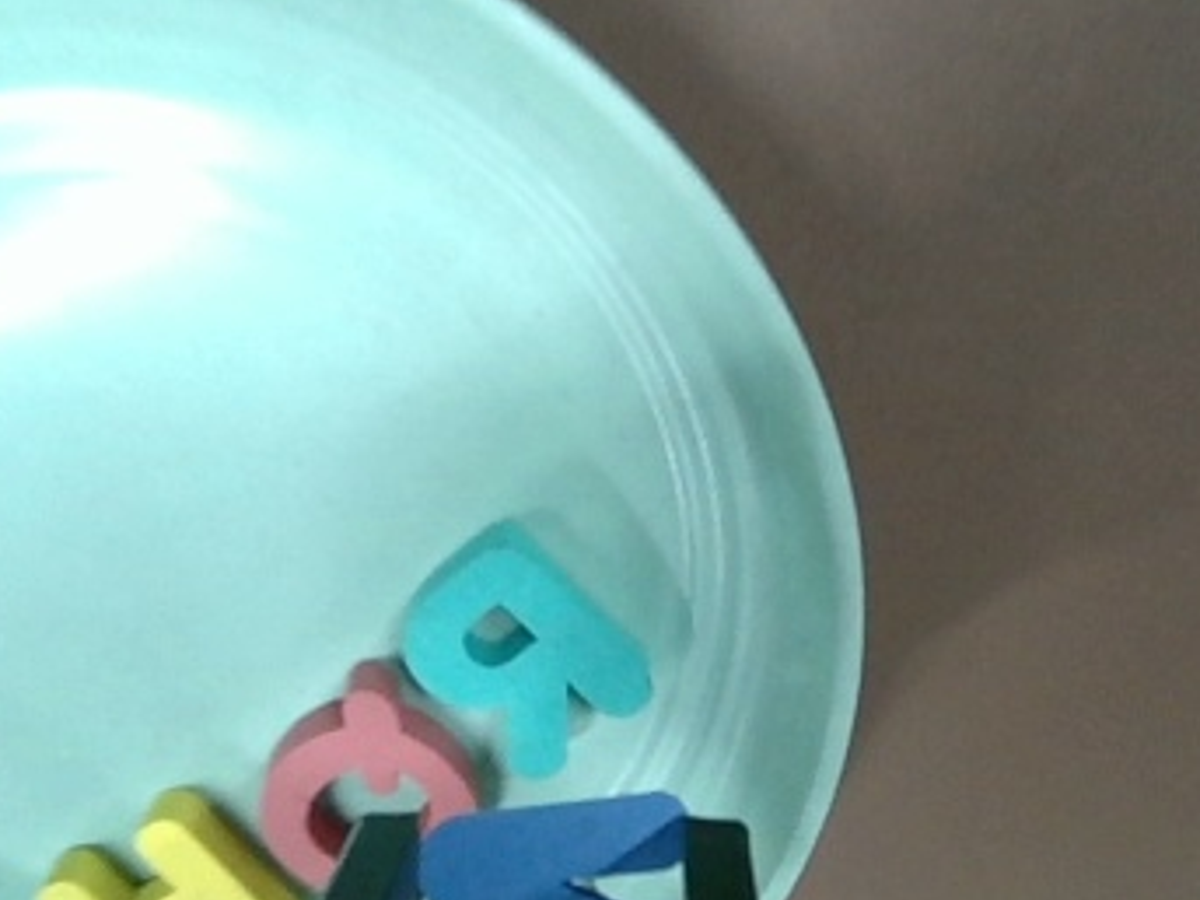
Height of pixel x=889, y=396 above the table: 0.0 inches
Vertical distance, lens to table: 7.3 inches
